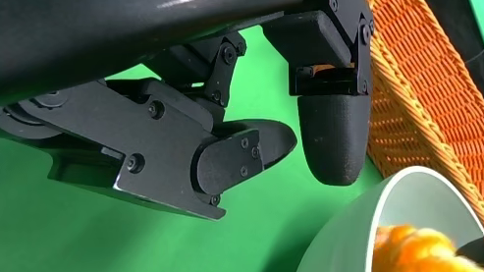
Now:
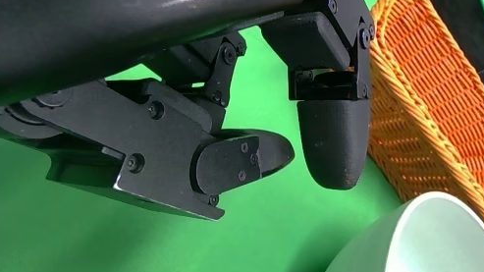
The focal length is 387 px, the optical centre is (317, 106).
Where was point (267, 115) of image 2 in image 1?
[254, 93]
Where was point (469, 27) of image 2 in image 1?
[455, 17]
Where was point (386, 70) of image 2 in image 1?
[373, 49]
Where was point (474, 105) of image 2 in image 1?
[458, 91]
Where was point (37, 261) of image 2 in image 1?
[20, 226]
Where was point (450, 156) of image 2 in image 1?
[433, 136]
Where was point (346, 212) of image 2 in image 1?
[331, 191]
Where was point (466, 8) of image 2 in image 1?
out of view
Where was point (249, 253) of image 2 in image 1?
[235, 227]
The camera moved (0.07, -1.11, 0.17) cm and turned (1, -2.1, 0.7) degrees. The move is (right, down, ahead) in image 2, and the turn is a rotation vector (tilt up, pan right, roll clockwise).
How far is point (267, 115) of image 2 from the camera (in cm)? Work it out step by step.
In image 1: (254, 93)
Lens distortion: small
With the camera's turn undone = (254, 93) rotated by (-1, 2.1, -0.7) degrees = (268, 100)
Shift in y = 100 − 115 = -15 px
Pixels from centre = 100 − 106 = -6 px
Depth = (focal length × move down − pixels from centre × move ahead) ÷ shift = (387 × (-1.11) − (-6) × 0.17) ÷ (-15) = (-429.57 − (-1.02)) ÷ (-15) = -428.55 ÷ (-15) = 28.6 cm
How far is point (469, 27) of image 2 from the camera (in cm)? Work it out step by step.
In image 1: (455, 17)
Lens distortion: small
With the camera's turn undone = (455, 17) rotated by (-1, 2.1, -0.7) degrees = (470, 21)
Shift in y = 21 − 27 = -6 px, too small to triangulate
Depth ≈ 80.6 cm
